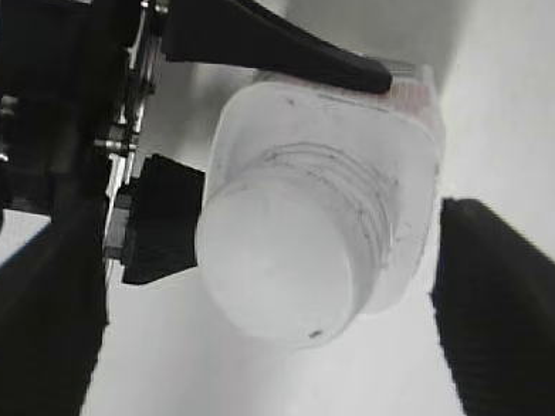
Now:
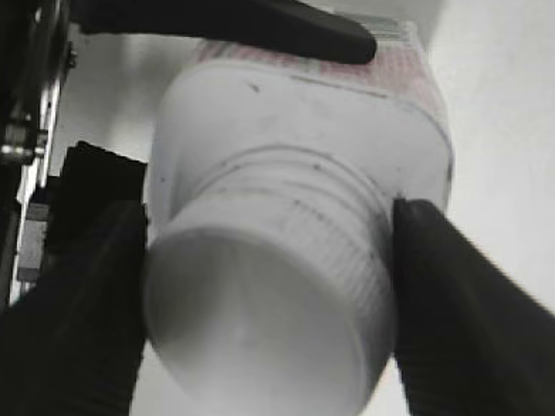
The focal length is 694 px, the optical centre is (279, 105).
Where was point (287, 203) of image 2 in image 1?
[305, 176]
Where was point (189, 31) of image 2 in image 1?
[244, 64]
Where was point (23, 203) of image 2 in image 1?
[111, 196]
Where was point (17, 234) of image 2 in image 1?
[106, 220]
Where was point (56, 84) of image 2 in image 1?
[142, 104]
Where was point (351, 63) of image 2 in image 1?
[370, 92]
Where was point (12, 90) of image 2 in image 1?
[113, 102]
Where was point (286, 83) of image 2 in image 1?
[312, 99]
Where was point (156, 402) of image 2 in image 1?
[204, 396]
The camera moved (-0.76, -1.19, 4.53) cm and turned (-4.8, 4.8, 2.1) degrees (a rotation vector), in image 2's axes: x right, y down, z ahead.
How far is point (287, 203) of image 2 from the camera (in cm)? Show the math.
In image 1: (305, 176)
Lens distortion: small
Without the rotation = (305, 176) rotated by (4.8, -4.8, -2.1) degrees = (248, 118)
Parallax in y = 118 - 203 = -85 px
Pixels from centre = 118 - 105 = 13 px
Depth = (focal length * move down - pixels from centre * move ahead) / parallax = (694 * (-1.19) - 13 * 4.53) / (-85) = (-825.86 - 58.89) / (-85) = -884.75 / (-85) = 10.4 cm
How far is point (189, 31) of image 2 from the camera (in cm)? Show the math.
In image 1: (244, 64)
Lens distortion: small
Without the rotation = (244, 64) rotated by (4.8, -4.8, -2.1) degrees = (182, 7)
Parallax in y = 7 - 31 = -24 px
Pixels from centre = 7 - 105 = -98 px
Depth = (focal length * move down - pixels from centre * move ahead) / parallax = (694 * (-1.19) - (-98) * 4.53) / (-24) = (-825.86 - (-443.94)) / (-24) = -381.92 / (-24) = 15.9 cm
